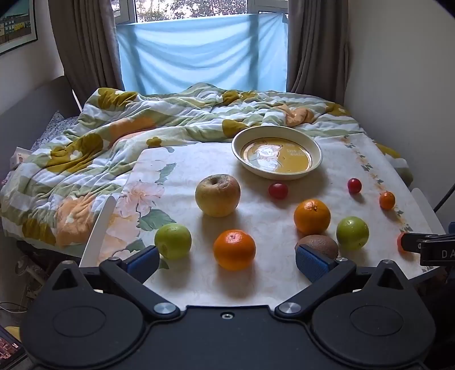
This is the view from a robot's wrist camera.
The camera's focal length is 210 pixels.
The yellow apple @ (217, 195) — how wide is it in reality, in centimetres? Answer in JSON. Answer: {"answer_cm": 6.9}
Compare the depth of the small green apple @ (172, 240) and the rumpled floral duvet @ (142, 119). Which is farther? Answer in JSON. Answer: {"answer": "rumpled floral duvet"}
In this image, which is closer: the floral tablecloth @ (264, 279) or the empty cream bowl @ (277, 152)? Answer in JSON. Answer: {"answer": "floral tablecloth"}
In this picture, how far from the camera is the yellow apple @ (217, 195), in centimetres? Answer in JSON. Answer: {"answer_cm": 30.6}
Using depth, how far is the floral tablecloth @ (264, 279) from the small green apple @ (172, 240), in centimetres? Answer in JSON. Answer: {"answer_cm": 13.2}
